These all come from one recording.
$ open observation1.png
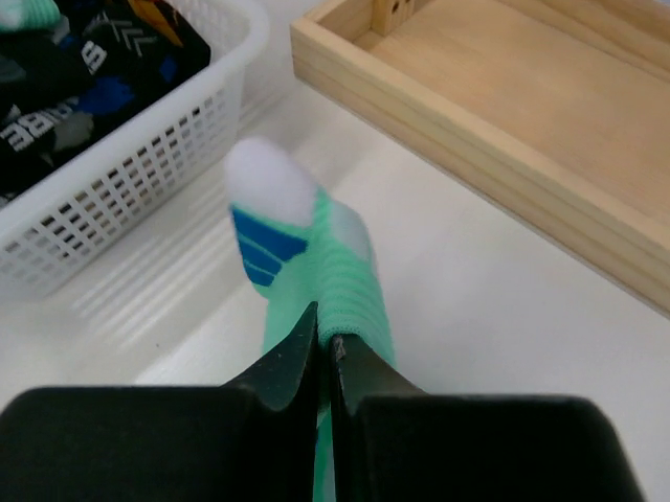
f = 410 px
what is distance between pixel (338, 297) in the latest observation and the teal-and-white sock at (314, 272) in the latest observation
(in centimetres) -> 2.0
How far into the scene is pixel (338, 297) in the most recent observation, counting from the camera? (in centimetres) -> 12.5
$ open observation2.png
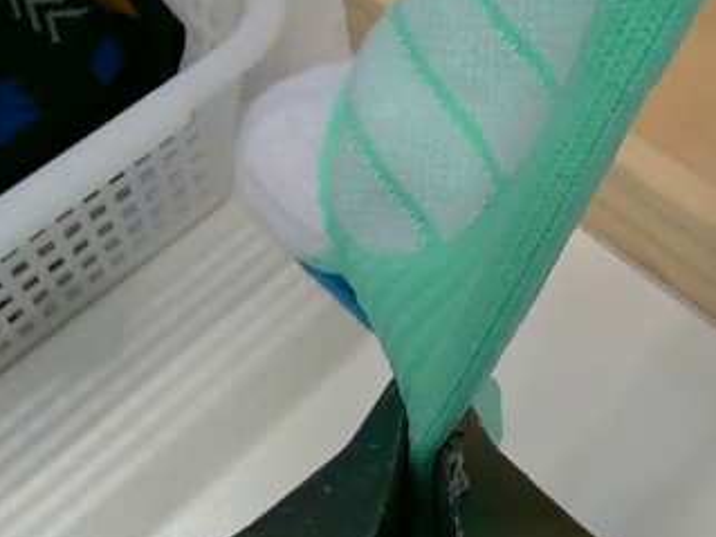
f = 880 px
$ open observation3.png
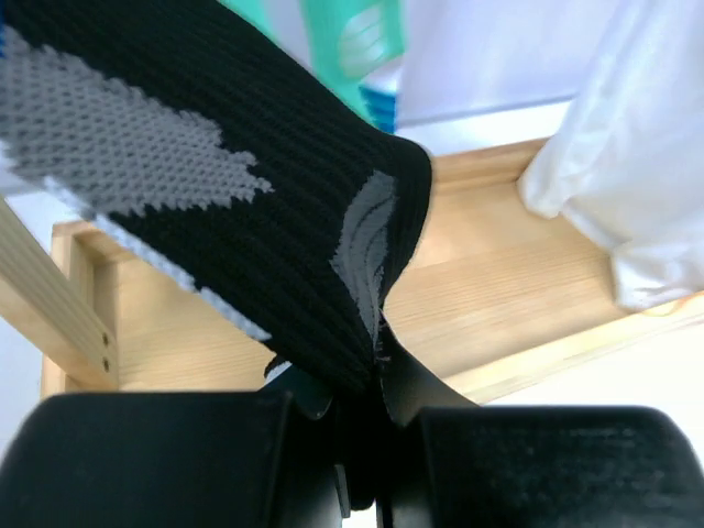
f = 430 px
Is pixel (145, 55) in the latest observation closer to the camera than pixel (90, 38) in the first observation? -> yes
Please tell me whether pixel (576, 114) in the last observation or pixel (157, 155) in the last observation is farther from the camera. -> pixel (576, 114) in the last observation
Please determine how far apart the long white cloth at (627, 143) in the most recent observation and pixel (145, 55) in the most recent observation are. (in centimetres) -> 42.5
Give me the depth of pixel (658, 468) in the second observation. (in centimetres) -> 30.1
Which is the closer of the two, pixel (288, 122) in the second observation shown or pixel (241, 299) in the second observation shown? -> pixel (288, 122) in the second observation shown
